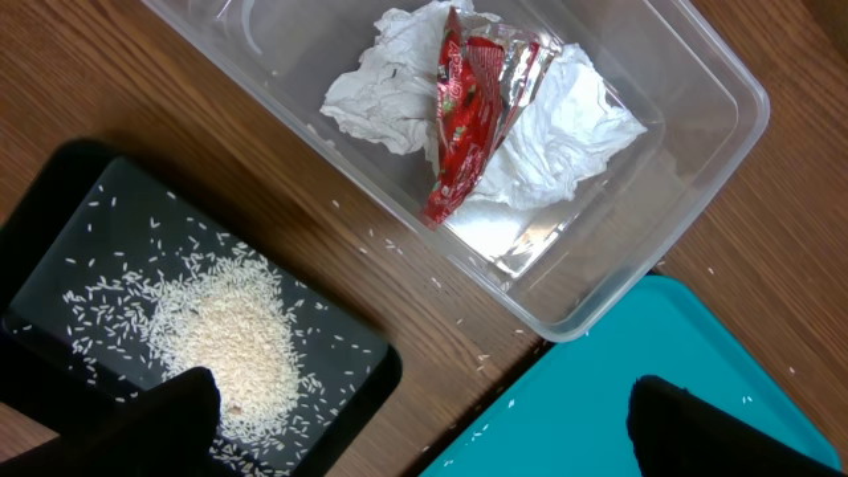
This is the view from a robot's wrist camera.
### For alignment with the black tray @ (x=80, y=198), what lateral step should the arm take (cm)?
24.8 centimeters to the left

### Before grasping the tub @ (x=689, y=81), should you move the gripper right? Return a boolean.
true

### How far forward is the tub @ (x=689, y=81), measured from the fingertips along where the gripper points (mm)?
212 millimeters

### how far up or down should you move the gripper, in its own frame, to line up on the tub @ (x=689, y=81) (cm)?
4.4 centimeters up

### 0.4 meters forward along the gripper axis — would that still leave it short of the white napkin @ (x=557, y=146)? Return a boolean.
false

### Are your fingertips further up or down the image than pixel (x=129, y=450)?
up

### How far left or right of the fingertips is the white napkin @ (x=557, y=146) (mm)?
95 millimeters to the right

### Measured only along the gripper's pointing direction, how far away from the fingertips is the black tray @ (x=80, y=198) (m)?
0.216 meters

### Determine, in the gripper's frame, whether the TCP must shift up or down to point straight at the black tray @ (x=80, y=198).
down

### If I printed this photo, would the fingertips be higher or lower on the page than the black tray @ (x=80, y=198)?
lower

